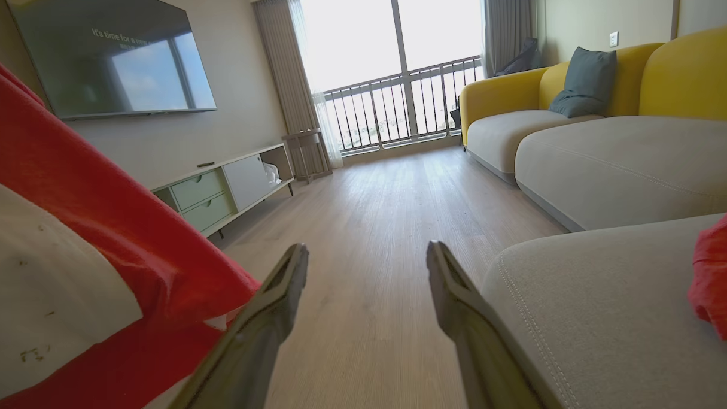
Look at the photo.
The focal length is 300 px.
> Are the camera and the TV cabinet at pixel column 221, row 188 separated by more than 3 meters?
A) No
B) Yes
A
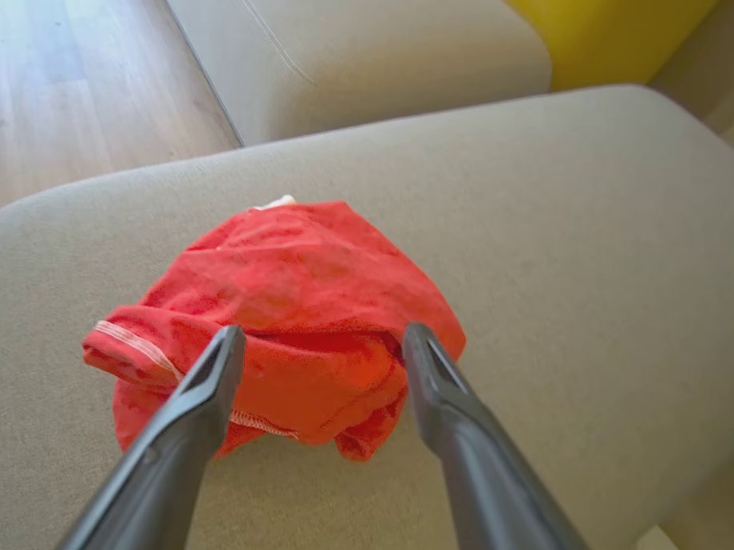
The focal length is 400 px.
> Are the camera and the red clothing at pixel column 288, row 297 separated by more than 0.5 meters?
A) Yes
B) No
B
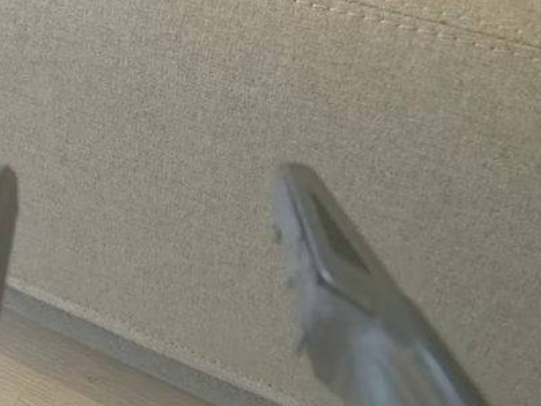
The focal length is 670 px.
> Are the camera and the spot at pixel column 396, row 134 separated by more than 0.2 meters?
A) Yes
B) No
A
